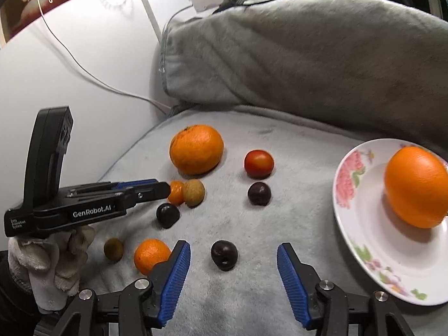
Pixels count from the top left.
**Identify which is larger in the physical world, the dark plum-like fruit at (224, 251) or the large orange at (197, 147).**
The large orange

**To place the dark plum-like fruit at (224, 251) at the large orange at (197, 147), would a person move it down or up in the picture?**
Up

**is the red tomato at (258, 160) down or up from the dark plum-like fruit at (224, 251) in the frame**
Up

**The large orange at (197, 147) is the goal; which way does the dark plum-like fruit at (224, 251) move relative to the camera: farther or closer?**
Farther

